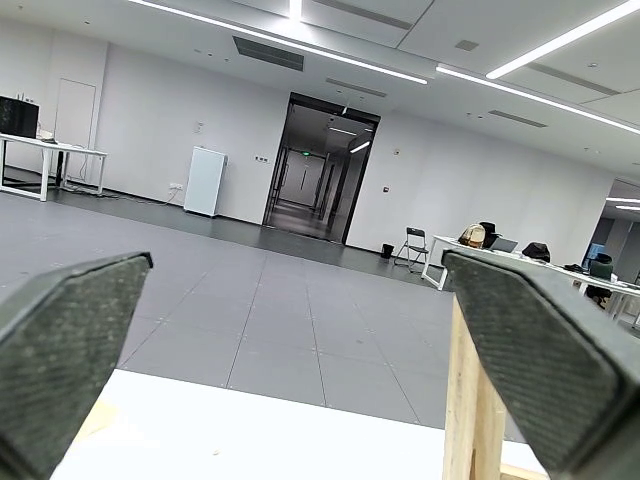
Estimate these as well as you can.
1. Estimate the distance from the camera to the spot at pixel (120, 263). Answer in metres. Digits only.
0.084
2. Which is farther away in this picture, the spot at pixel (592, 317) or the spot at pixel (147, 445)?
spot at pixel (147, 445)
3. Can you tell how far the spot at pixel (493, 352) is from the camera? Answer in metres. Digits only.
0.078
